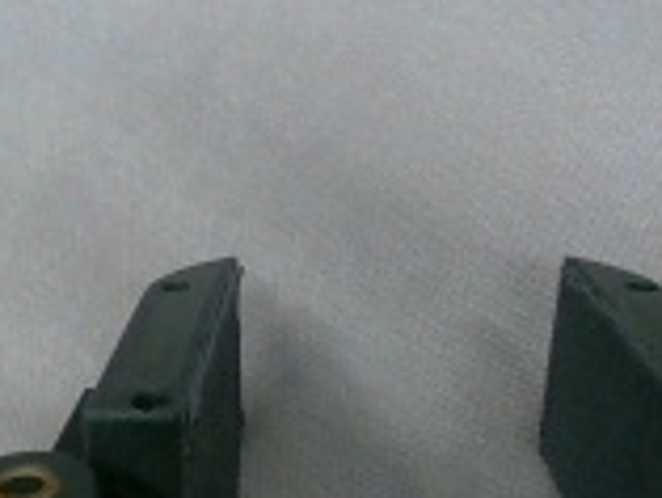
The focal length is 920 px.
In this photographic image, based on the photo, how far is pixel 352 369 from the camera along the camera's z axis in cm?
9.7

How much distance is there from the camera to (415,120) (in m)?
0.120

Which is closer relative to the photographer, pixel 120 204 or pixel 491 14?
pixel 120 204

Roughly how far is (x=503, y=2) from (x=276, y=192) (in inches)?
2.02

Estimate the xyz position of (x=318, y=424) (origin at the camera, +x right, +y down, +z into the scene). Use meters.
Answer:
(-0.001, 0.018, 0.094)

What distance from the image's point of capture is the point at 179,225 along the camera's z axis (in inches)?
4.32

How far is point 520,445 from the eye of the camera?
3.62 inches

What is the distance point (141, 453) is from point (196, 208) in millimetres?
48

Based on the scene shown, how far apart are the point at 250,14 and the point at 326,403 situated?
66mm

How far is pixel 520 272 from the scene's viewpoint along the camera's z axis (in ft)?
0.339

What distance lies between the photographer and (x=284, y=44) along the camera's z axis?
0.431 ft

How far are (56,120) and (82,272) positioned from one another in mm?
27

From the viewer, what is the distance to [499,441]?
9.2 cm

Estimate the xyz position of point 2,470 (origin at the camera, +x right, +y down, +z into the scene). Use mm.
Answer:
(-24, 16, 67)

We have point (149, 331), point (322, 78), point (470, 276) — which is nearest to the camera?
point (149, 331)

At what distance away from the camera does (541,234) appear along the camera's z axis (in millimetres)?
107

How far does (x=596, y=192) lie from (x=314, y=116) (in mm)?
37

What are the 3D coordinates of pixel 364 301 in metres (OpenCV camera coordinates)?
(0.004, 0.006, 0.102)

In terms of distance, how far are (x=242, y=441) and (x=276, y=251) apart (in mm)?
24

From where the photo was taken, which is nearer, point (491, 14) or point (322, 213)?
point (322, 213)

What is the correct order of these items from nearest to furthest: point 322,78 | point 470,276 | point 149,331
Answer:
point 149,331 < point 470,276 < point 322,78

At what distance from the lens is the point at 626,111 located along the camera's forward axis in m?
0.123
